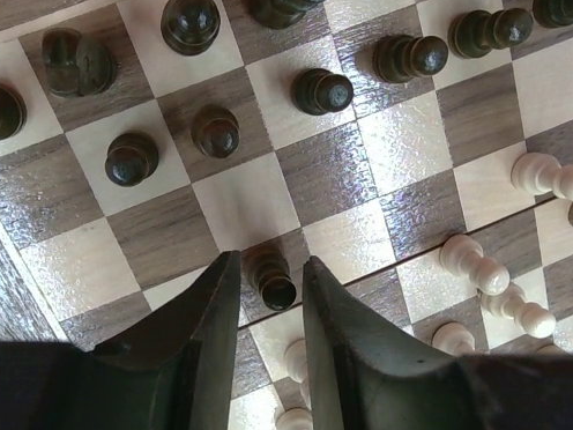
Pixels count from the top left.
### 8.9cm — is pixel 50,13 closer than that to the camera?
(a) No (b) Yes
a

